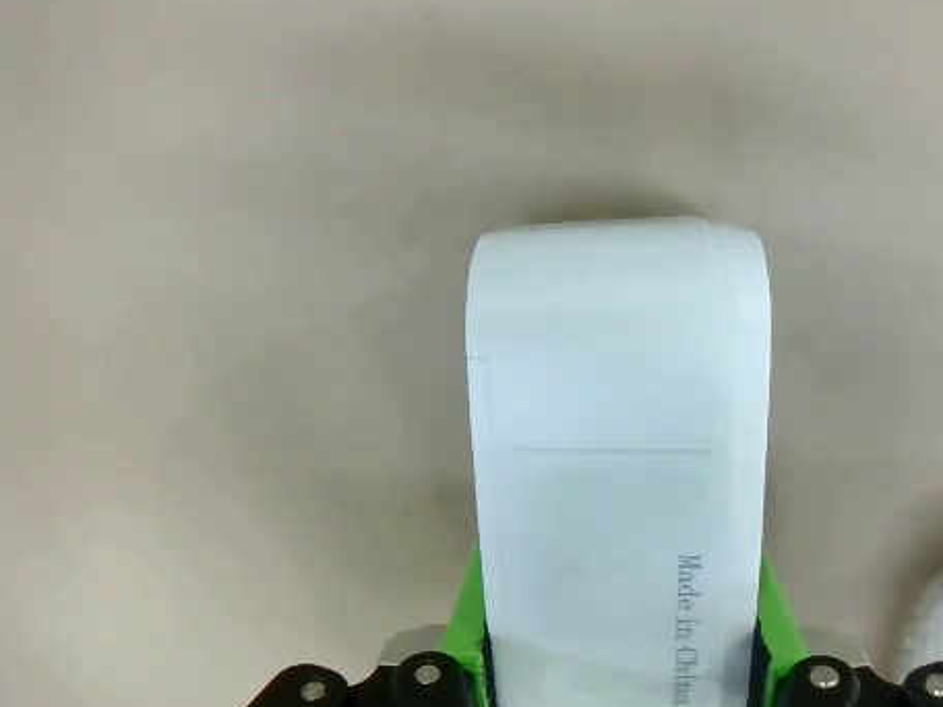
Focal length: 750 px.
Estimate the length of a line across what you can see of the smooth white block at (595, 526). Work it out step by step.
Actual span ≈ 4.3 cm
Endpoints: (480, 526), (762, 526)
Span in pixels = 762 - 480 = 282 px
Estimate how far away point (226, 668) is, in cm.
22.2
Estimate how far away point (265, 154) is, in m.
0.183
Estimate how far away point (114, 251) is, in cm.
19.4
